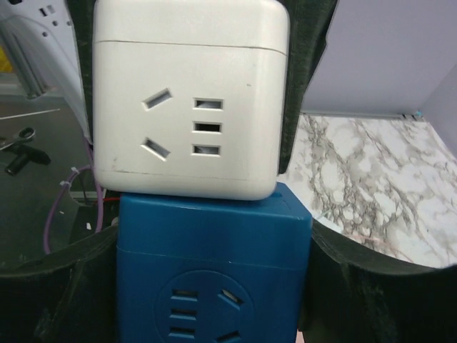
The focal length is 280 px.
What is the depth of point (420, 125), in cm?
77.0
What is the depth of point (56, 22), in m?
0.325
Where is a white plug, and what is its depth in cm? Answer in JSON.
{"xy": [189, 71], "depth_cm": 7.7}
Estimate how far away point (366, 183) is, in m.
0.619
